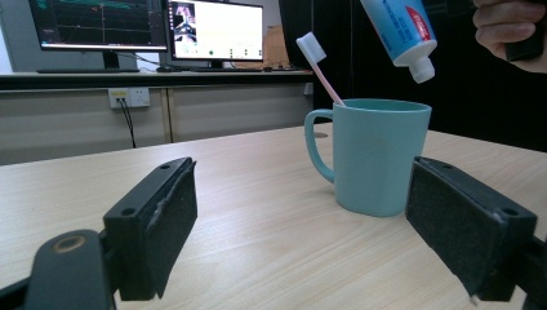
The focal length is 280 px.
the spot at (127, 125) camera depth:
1.31 meters
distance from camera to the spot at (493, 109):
0.91 meters
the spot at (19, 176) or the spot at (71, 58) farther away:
the spot at (71, 58)
